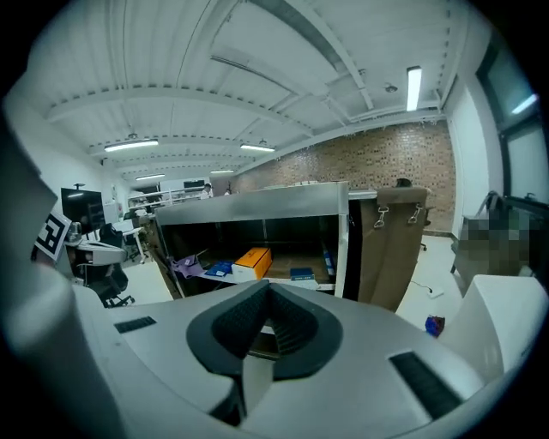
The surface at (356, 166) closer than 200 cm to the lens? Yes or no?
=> No.
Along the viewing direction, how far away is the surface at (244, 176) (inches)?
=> 228.4 in.
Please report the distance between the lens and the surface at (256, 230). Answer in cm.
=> 85.5 cm.
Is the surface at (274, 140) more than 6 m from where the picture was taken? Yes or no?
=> No.
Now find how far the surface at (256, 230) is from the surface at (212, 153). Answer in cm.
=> 437.6 cm.
